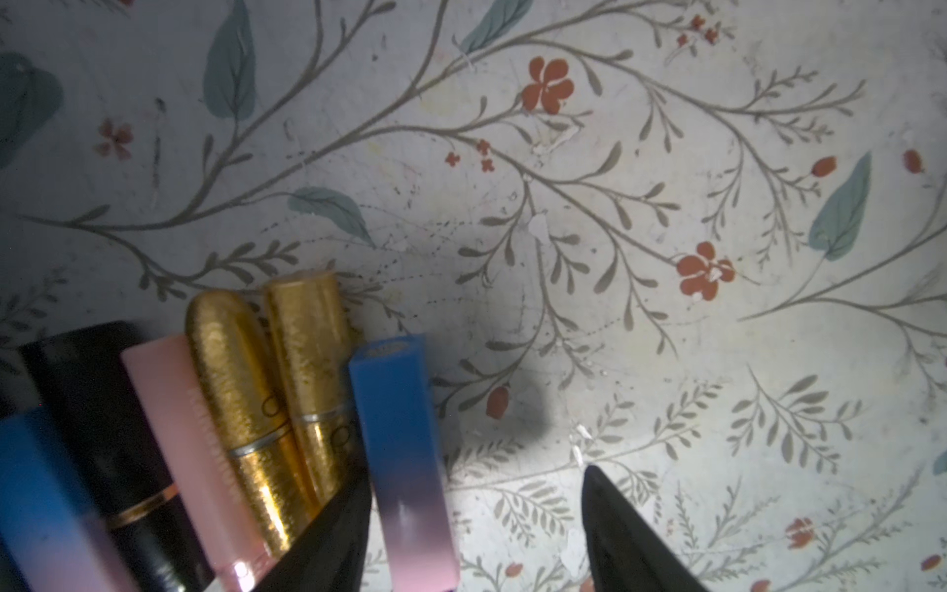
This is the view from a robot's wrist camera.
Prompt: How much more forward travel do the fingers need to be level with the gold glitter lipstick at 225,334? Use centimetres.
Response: 1.2 cm

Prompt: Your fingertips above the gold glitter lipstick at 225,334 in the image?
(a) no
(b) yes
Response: (a)

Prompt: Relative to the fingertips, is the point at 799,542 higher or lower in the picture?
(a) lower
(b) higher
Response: (a)

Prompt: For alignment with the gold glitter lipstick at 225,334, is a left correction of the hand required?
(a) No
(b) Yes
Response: (b)

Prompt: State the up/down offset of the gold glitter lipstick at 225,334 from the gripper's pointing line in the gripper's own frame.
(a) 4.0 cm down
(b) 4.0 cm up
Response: (b)

